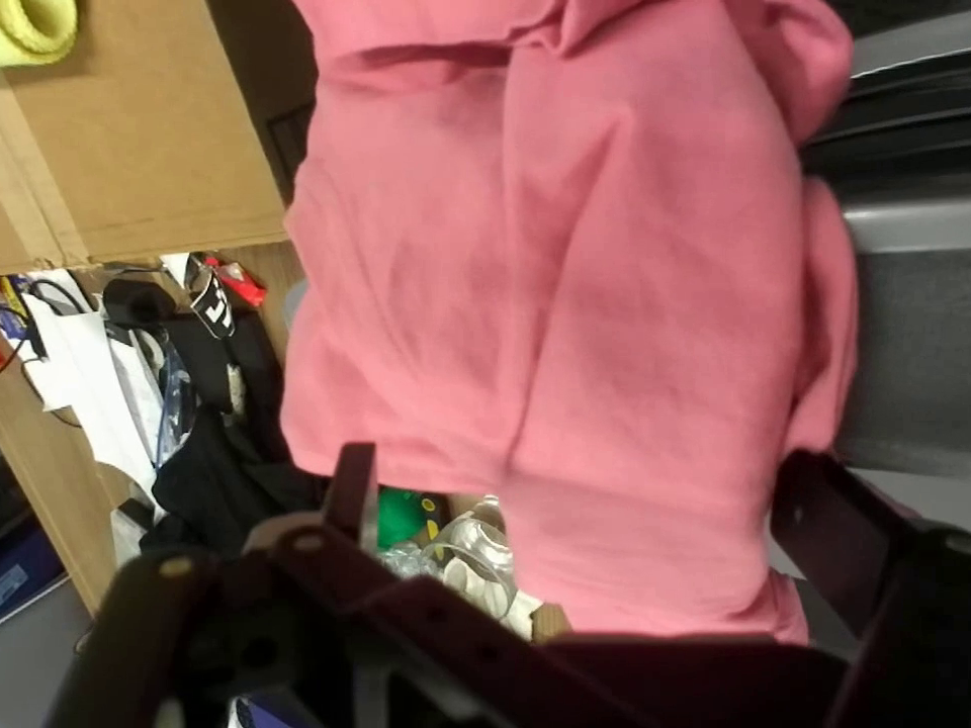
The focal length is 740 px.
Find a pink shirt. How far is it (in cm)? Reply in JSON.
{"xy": [576, 284], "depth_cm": 13.9}
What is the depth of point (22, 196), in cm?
40.6
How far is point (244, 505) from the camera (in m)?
0.765
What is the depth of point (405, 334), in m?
0.164
